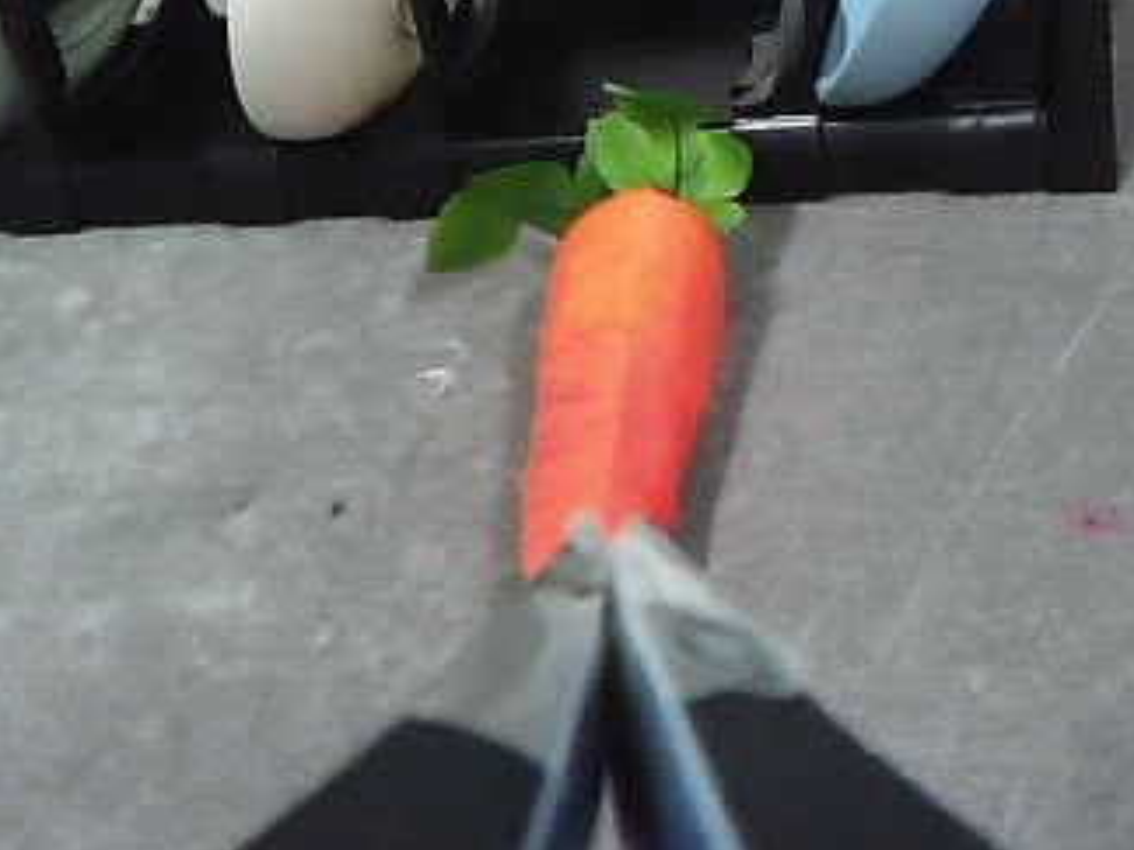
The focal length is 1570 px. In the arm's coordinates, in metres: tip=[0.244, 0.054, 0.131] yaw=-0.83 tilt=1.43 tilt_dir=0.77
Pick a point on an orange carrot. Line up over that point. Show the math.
Orange carrot: pixel (635, 292)
Spot straight below the gripper: below the picture
Offset right in the picture ≈ -0.008 m
Offset up in the picture ≈ 0.186 m
Picture right, in the arm's axes = (cos(yaw), sin(yaw)) = (cos(-0.83), sin(-0.83)) = (0.675, -0.738)
Picture up, in the arm's axes = (-sin(yaw), cos(yaw)) = (0.738, 0.675)
Move = offset right * picture right + offset up * picture up = -0.008 * (0.675, -0.738) + 0.186 * (0.738, 0.675) = (0.132, 0.131) m
New position = tip + move = (0.244, 0.054) + (0.132, 0.131) = (0.376, 0.185) m
Length of the move = sqrt(0.132^2 + 0.131^2) = 0.186 m
Lined up to begin with (within 0.02 m)? 0.186 >= 0.02, so no
